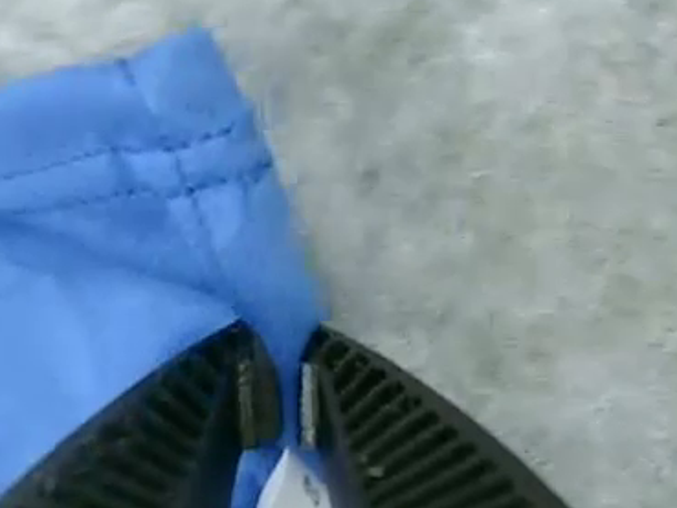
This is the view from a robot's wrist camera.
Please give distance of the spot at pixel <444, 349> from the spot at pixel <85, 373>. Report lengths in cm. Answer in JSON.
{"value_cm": 7.7}

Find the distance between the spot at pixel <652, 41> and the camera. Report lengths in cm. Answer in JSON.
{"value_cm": 18.0}

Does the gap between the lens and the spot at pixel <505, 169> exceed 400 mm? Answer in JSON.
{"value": false}

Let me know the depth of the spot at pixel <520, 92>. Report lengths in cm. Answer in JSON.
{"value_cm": 17.9}

